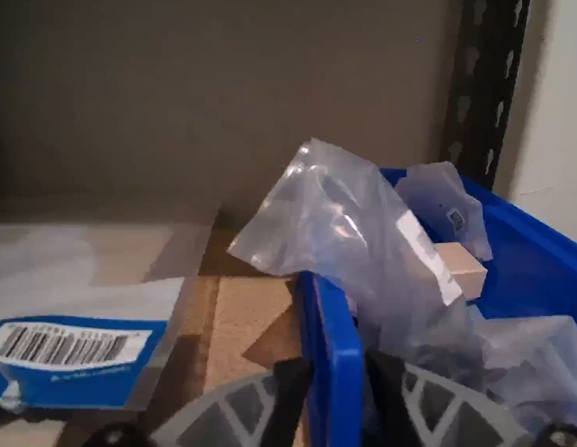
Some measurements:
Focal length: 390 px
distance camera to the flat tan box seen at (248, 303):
226 mm
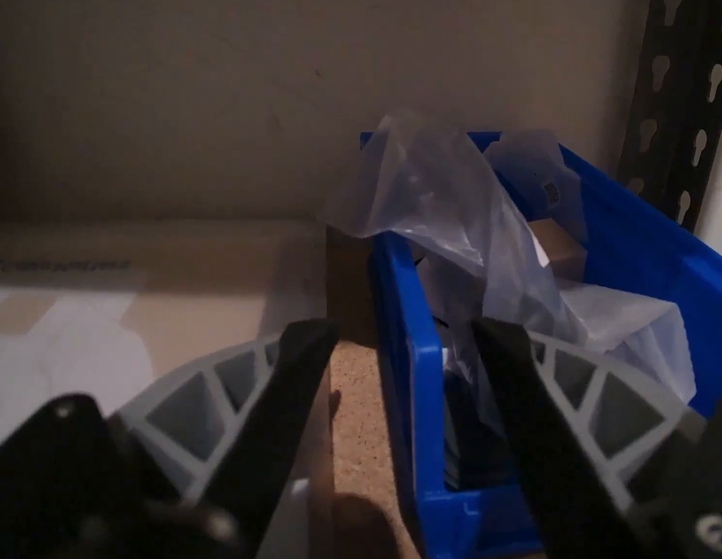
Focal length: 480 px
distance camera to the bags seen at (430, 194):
126 mm
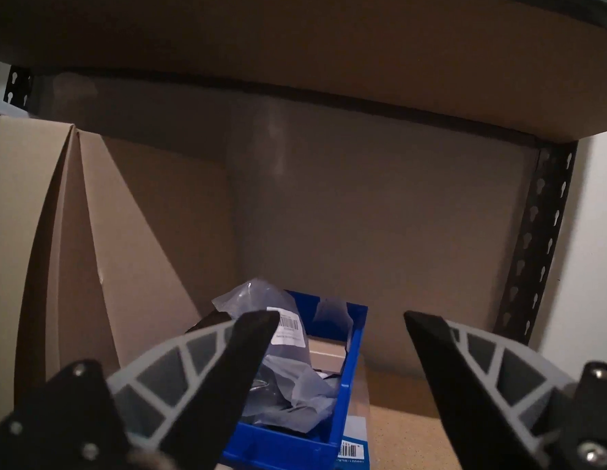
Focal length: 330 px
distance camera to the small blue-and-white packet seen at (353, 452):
239 mm
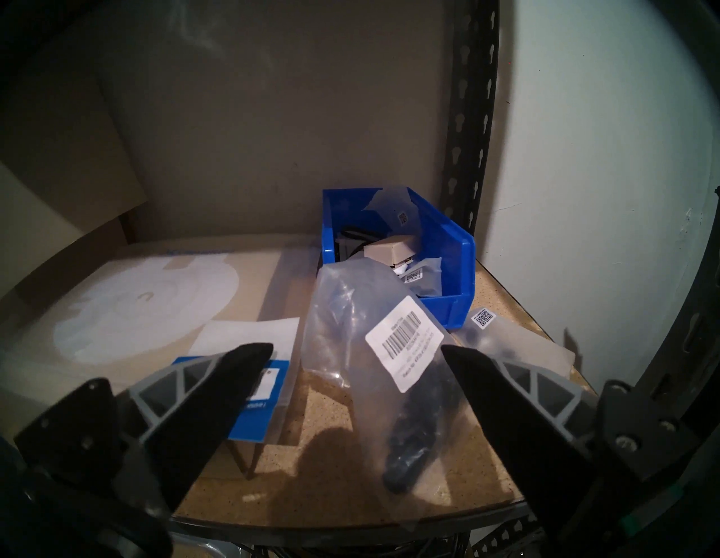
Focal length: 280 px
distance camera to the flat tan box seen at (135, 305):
166 mm
